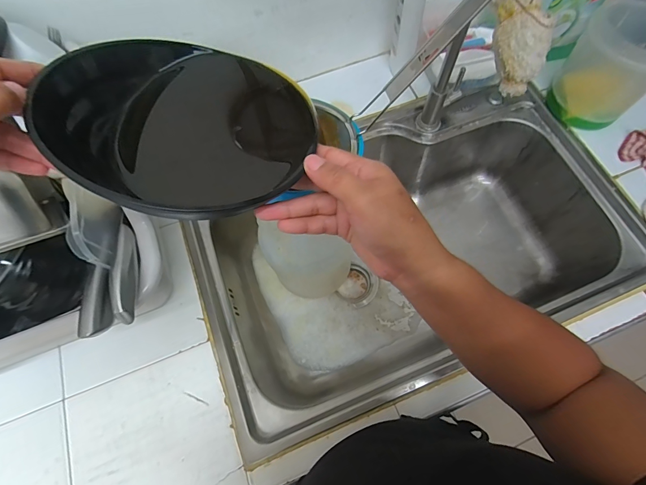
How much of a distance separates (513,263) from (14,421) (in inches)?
33.70

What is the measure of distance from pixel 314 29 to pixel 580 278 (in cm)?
63.9

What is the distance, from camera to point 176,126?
0.583m

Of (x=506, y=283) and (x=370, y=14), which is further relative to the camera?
(x=506, y=283)

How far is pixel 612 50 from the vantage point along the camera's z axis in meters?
0.479

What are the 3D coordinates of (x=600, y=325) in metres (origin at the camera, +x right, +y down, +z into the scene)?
(0.388, 0.116, 0.453)

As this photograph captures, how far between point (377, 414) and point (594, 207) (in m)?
0.500

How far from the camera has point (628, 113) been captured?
0.670 m

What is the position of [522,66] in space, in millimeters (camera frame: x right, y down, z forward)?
(183, -160, 302)

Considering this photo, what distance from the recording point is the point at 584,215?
576 mm

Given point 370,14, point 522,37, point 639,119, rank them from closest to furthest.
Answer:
point 522,37 < point 370,14 < point 639,119

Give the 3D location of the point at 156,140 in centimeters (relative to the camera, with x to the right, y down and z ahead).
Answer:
(-27.5, -16.9, 58.2)

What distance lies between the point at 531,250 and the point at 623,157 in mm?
223

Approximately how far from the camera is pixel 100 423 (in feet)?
1.495

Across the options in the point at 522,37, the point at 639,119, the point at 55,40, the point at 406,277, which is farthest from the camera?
the point at 639,119

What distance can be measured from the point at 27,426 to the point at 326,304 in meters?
0.461

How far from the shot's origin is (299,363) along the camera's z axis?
615mm

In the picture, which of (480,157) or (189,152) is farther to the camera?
(480,157)

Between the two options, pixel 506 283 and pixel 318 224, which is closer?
pixel 318 224

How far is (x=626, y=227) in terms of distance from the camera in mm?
522

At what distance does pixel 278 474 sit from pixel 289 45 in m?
0.628

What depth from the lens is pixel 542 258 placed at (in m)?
0.670

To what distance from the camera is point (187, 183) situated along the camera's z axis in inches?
25.14
